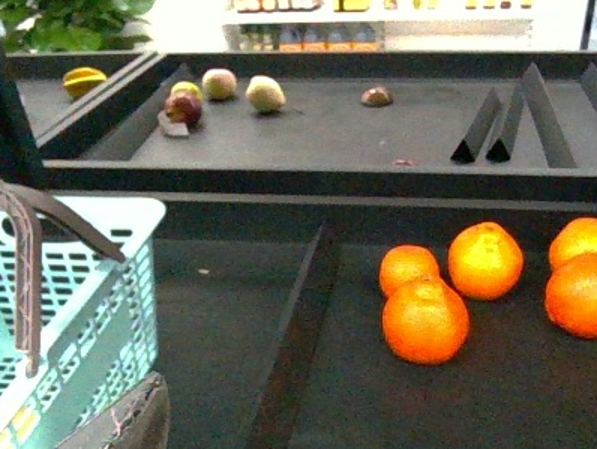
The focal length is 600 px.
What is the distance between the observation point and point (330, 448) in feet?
1.96

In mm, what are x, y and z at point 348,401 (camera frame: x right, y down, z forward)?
(56, 196, 647)

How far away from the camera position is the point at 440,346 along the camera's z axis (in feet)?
2.12

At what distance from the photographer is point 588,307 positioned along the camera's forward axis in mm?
645

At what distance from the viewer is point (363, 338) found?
2.403 ft

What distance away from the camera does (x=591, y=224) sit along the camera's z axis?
750 mm

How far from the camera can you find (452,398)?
2.070 ft

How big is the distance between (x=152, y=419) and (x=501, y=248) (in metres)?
0.70

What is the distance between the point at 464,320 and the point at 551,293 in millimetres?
117

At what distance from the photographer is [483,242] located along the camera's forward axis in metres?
0.74

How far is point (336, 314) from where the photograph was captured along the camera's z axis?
30.63 inches

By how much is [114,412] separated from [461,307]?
0.63 metres

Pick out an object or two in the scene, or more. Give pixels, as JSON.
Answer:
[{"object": "basket", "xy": [108, 304]}]

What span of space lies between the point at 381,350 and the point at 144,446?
643 millimetres

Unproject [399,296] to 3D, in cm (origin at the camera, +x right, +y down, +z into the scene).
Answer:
(11.9, 8.4, 68.8)
